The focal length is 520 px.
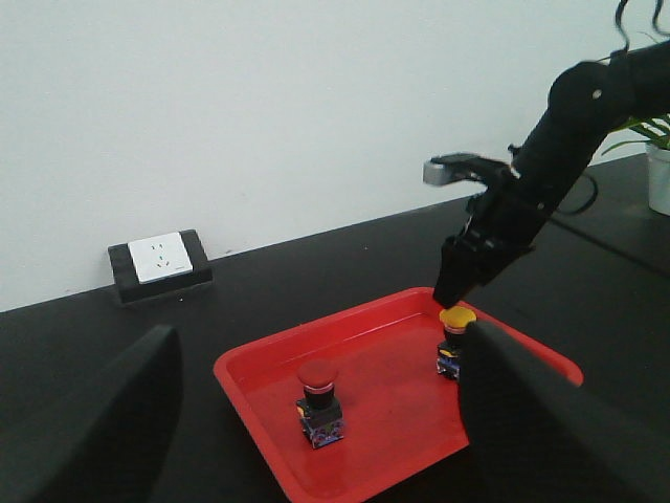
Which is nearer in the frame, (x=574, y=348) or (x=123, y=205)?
(x=574, y=348)

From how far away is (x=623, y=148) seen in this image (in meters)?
1.456

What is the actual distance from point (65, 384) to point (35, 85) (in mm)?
432

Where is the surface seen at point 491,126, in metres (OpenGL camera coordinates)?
(0.387, 0.239, -1.209)

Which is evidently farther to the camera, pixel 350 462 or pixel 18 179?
pixel 18 179

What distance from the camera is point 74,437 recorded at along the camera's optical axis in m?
0.073

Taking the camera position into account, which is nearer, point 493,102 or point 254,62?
point 254,62

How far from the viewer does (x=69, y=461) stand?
6.8cm

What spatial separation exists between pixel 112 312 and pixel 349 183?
0.513 meters

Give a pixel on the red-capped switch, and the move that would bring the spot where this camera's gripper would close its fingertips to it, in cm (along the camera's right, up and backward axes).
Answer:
(319, 400), offset (-0.5, -13.0, -36.1)

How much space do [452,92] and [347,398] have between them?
0.780 meters

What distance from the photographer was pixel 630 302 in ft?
2.373

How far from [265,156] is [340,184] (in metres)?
0.178

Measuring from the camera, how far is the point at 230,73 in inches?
34.88

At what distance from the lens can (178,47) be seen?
835 millimetres

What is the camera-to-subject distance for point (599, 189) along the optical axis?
1221 mm

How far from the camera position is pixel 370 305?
69.3 centimetres

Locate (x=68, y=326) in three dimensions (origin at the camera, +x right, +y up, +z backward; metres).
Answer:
(-0.378, -0.144, -0.766)
